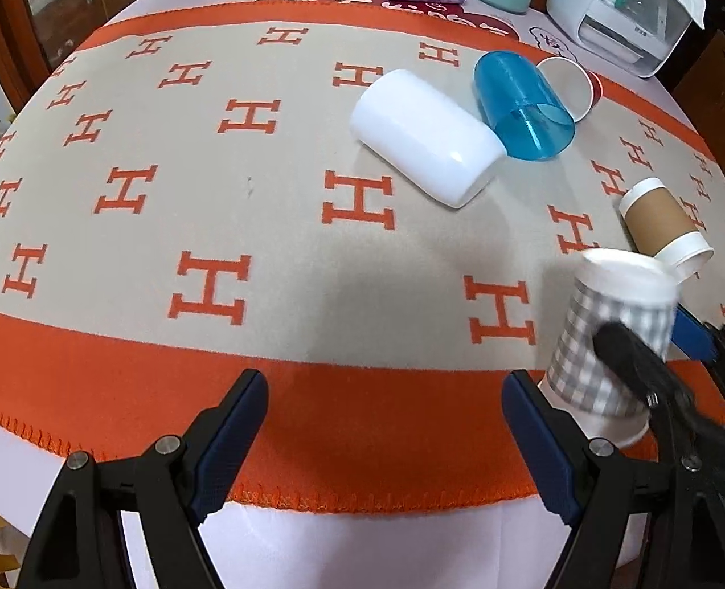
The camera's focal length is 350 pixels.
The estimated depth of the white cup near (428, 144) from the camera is 8 inches.
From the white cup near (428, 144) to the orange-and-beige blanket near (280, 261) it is 4 inches.
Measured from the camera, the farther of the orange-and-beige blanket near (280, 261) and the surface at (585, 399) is the orange-and-beige blanket near (280, 261).
